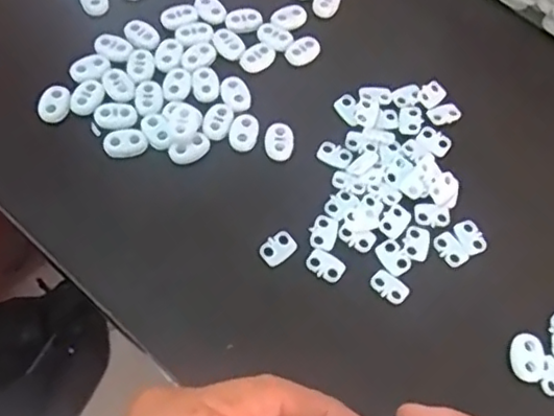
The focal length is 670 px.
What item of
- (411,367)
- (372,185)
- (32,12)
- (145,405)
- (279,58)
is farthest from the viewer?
(32,12)

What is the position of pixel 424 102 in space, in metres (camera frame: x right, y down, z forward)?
(0.085, -0.061, 0.384)

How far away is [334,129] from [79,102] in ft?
0.46

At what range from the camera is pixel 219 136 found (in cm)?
36.1

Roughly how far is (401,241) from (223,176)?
0.323 ft

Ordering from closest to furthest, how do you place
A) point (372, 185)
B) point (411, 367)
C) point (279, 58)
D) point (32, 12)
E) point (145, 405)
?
point (145, 405) → point (411, 367) → point (372, 185) → point (279, 58) → point (32, 12)

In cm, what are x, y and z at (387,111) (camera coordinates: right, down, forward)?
(6.3, -5.5, 37.8)

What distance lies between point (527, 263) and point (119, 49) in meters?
0.25

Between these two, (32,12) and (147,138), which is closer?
(147,138)

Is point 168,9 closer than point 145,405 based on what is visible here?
No

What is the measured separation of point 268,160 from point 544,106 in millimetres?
172

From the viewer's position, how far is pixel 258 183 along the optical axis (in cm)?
35.0

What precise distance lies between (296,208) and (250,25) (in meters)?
0.13

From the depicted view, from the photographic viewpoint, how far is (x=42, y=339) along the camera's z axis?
1016mm

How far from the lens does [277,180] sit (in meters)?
0.35

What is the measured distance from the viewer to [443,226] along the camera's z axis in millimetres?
347

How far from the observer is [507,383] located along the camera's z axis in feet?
1.02

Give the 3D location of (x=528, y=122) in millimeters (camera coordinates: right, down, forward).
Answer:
(147, -50, 387)

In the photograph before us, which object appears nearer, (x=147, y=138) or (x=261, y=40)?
(x=147, y=138)

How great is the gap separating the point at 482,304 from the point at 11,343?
875mm

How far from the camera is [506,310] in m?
0.32

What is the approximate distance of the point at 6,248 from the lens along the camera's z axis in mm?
1123

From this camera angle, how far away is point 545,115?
391mm
